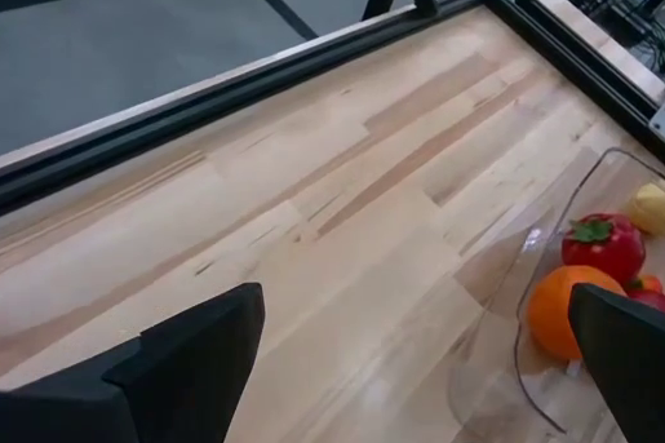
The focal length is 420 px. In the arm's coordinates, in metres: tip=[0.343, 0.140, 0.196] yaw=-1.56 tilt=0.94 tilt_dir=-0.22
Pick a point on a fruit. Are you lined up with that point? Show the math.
Fruit: pixel (603, 246)
Going straight down, the gripper lands at: (307, 418)
Gap right in the picture: about 0.232 m
Gap up in the picture: about 0.137 m
Picture right, in the arm's axes = (cos(yaw), sin(yaw)) = (cos(-1.56), sin(-1.56)) = (0.011, -1.000)
Picture up, in the arm's axes = (-sin(yaw), cos(yaw)) = (1.000, 0.011)
Move = gap right * picture right + gap up * picture up = 0.232 * (0.011, -1.000) + 0.137 * (1.000, 0.011) = (0.140, -0.230) m
Goal = tip + move = (0.343, 0.140) + (0.140, -0.230) = (0.483, -0.090) m
Distance to move = sqrt(0.140^2 + (-0.230)^2) = 0.269 m
Lined up (within 0.02 m)? 0.269 >= 0.02, so no
